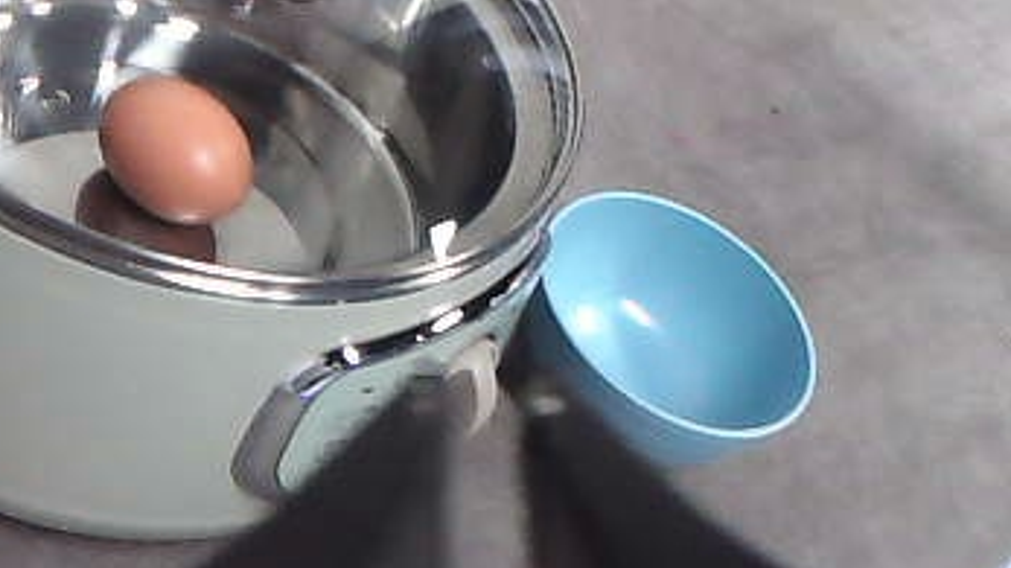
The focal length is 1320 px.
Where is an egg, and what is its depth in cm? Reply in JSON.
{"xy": [176, 150], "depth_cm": 42.8}
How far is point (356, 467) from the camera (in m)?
0.105
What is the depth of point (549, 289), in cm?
53.3
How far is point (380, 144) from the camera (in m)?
0.506
